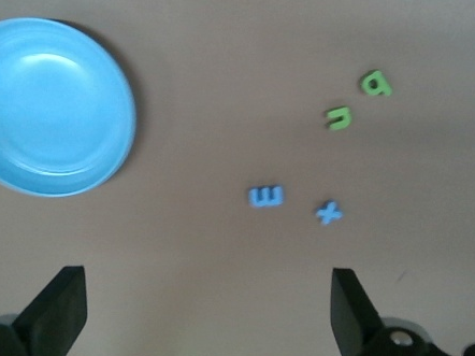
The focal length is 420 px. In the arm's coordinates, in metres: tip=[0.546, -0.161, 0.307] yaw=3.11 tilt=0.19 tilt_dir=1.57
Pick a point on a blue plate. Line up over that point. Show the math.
Blue plate: at (41, 108)
Where the gripper would land: (223, 111)
Offset right in the picture ≈ -0.204 m
Offset up in the picture ≈ 0.009 m
Picture right, in the arm's axes = (cos(yaw), sin(yaw)) = (cos(3.11), sin(3.11)) = (-1.000, 0.032)
Picture up, in the arm's axes = (-sin(yaw), cos(yaw)) = (-0.032, -1.000)
Move = offset right * picture right + offset up * picture up = -0.204 * (-1.000, 0.032) + 0.009 * (-0.032, -1.000) = (0.204, -0.016) m
New position = tip + move = (0.546, -0.161) + (0.204, -0.016) = (0.750, -0.177) m
Distance to move = sqrt(0.204^2 + (-0.016)^2) = 0.205 m
Lined up before the move (within 0.02 m)? 0.205 >= 0.02, so no
